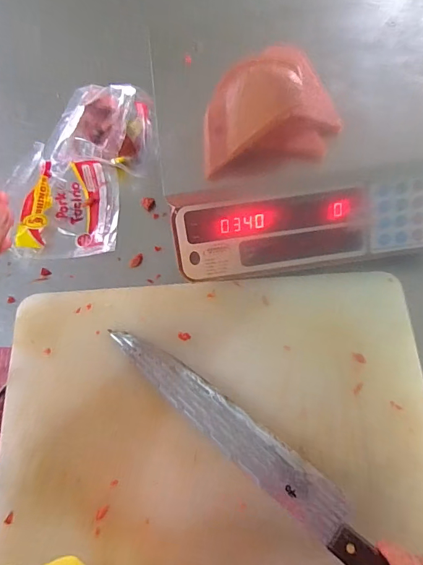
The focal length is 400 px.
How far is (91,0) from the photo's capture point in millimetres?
636

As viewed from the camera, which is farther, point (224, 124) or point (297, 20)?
point (297, 20)

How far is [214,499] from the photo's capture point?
1.264 feet

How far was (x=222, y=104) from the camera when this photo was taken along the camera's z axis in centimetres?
39.8

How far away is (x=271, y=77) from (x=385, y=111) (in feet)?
0.43

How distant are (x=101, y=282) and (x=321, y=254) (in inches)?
10.69

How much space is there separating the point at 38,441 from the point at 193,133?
36.0 centimetres

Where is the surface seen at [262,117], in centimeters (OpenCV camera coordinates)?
(5.0, -16.0, 38.3)

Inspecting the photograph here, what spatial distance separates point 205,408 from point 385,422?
0.18 meters

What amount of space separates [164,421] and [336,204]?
0.955 ft

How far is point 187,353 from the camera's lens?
43.6 cm

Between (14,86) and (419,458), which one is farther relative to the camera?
(14,86)

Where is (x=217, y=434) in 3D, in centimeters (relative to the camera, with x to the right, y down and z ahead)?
(0.7, 14.7, 39.3)

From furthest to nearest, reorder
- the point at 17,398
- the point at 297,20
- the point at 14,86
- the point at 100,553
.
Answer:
the point at 14,86 → the point at 297,20 → the point at 17,398 → the point at 100,553

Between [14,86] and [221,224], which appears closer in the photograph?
[221,224]

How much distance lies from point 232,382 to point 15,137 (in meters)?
0.49

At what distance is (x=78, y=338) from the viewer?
0.45m

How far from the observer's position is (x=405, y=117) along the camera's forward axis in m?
0.41

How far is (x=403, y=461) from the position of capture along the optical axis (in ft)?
1.30

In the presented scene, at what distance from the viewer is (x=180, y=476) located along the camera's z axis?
39.6 centimetres

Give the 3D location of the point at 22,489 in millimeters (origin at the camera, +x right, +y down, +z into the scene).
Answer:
(-185, 203, 405)

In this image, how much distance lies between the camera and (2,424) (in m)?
0.43

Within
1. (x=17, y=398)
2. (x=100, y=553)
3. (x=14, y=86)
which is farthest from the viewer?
(x=14, y=86)
